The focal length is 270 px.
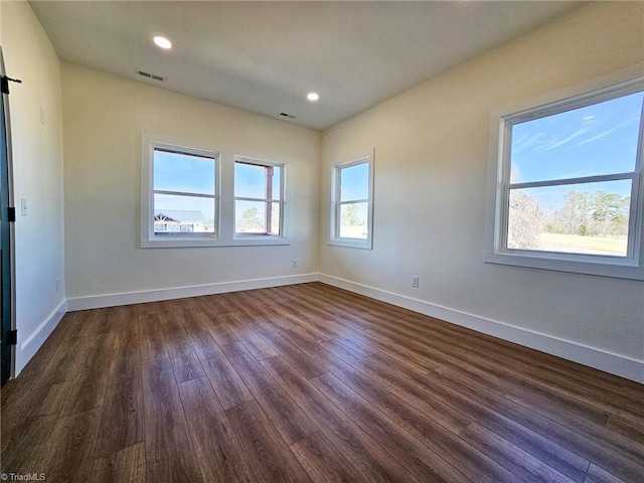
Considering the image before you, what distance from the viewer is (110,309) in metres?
3.32

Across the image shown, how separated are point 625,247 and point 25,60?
491cm

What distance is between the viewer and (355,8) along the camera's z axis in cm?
221

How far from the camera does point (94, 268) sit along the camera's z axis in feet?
10.9

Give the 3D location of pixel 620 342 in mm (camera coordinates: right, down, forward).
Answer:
(2264, 767, 2039)

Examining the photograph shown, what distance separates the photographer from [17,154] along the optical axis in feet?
6.44

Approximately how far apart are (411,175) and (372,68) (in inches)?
52.8

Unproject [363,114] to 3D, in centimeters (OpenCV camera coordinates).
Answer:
(66, -201, 424)

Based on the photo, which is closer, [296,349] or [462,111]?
[296,349]

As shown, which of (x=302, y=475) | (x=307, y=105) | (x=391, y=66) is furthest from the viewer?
(x=307, y=105)

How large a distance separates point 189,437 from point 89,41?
373 cm

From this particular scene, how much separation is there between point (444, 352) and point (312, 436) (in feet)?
4.84

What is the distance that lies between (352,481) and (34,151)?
3353mm

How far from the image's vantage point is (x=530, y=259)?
97.8 inches

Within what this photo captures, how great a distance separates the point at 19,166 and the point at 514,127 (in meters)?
4.25

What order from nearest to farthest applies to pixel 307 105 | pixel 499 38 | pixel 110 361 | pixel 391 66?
pixel 110 361 → pixel 499 38 → pixel 391 66 → pixel 307 105

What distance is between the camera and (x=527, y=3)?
2139mm

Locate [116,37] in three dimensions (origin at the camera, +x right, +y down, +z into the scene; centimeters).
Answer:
(-204, -202, 266)

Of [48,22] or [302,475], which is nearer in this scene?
[302,475]

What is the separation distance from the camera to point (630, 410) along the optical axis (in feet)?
5.43

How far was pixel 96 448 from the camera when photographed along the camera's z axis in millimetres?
1292

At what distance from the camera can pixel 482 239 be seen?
2842 mm

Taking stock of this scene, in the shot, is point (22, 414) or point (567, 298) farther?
point (567, 298)
